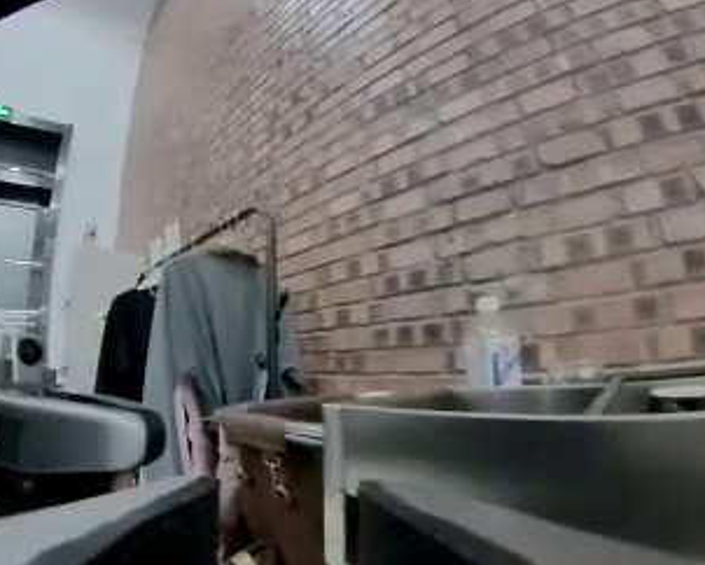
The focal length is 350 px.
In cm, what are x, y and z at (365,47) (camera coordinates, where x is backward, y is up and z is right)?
(-98.1, 70.7, 5.8)

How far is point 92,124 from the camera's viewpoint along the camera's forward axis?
264.2 centimetres

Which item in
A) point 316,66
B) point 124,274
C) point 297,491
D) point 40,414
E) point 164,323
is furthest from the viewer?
point 124,274

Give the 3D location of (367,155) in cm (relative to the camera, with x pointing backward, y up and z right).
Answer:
(-93.4, 34.0, 4.6)

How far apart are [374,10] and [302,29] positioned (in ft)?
1.21

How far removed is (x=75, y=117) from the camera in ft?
8.29

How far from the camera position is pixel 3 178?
6.704 ft

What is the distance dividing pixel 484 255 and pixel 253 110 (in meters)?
1.14

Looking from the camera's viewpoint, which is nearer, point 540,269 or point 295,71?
point 540,269

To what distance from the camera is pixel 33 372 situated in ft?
0.53

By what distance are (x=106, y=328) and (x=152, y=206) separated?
1440 millimetres

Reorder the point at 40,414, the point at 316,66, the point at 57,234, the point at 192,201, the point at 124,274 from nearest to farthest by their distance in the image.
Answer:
the point at 40,414 → the point at 316,66 → the point at 192,201 → the point at 124,274 → the point at 57,234

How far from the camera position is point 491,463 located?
8.06 inches

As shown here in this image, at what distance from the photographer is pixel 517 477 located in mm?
192

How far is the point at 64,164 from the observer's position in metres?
2.41

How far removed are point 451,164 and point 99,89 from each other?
3.69 meters

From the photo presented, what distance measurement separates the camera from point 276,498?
374 millimetres

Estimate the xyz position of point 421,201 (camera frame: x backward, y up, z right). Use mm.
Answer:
(-818, 185, 160)

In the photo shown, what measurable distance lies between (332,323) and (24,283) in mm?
2902

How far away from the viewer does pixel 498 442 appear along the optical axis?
20.5 cm

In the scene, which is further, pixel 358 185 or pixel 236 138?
pixel 236 138

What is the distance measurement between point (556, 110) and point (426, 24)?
0.45 m

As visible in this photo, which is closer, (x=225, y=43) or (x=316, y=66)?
(x=316, y=66)
